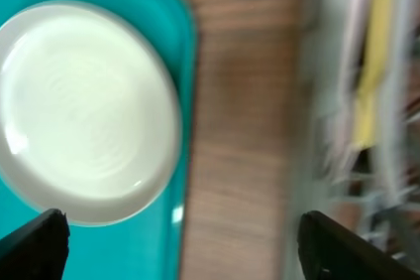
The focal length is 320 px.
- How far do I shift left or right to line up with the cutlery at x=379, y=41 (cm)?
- right: 11.4 cm
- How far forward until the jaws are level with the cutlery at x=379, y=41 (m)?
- 0.114 m
